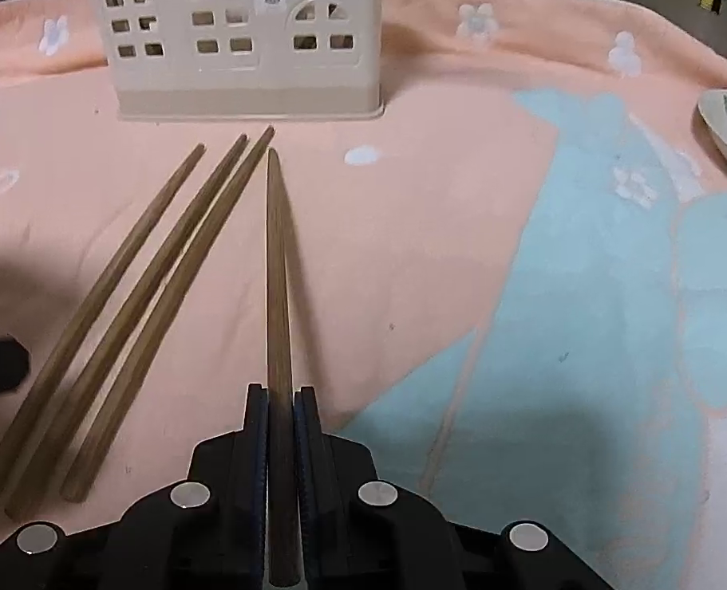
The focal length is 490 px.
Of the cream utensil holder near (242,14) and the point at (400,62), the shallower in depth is the cream utensil holder near (242,14).
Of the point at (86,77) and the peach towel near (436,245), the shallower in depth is the peach towel near (436,245).
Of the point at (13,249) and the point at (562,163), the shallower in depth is the point at (13,249).
